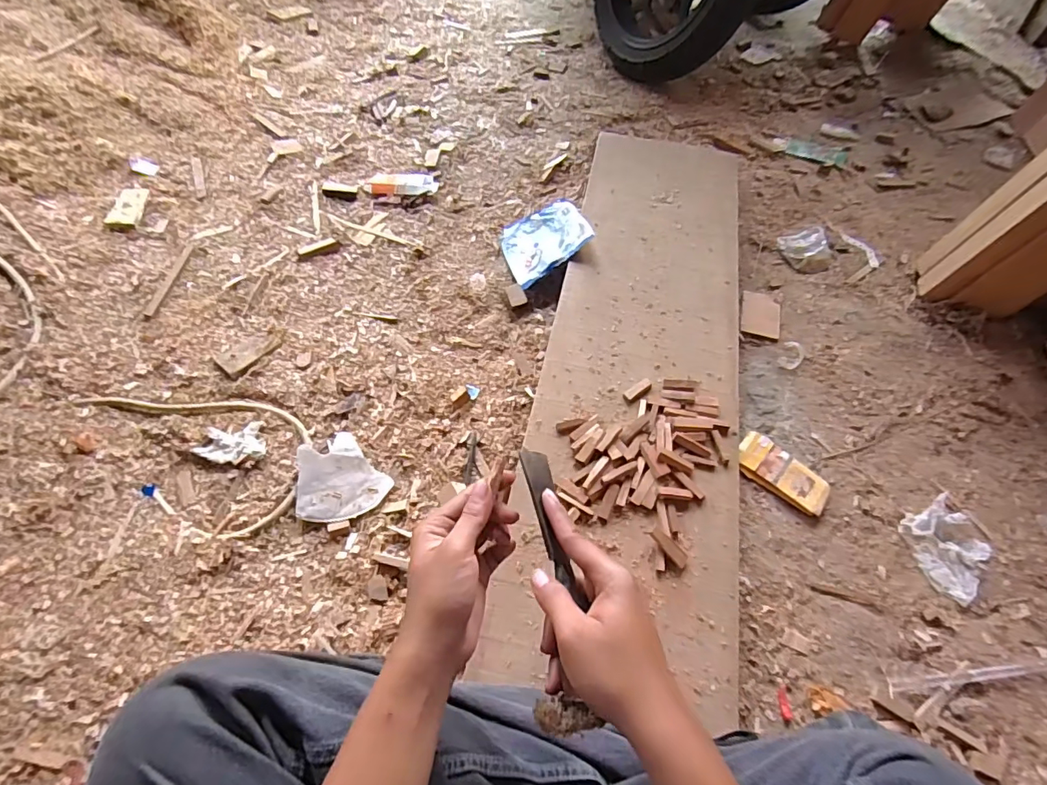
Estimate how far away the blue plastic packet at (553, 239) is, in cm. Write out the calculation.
Edge pixels: (507, 265), (581, 213)
Actual size ≈ 16.4 cm
Apparent size = √((581 - 507)² + (265 - 213)²) = 90 px
Focal length ≈ 510 px
Depth = focal length · actual size / apparent size = 510 · 16.4 / 90 = 92.9 cm
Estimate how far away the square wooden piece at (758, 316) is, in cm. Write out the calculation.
Edge pixels: (760, 293), (760, 339)
Actual size ≈ 7.7 cm
Apparent size = 339 - 293 = 46 px
Depth = focal length · actual size / apparent size = 510 · 7.7 / 46 = 85.4 cm
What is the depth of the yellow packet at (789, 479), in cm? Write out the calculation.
Edge pixels: (738, 445), (827, 500)
Actual size ≈ 14.1 cm
Apparent size = √((827 - 738)² + (500 - 445)²) = 105 px
Depth = focal length · actual size / apparent size = 510 · 14.1 / 105 = 68.5 cm
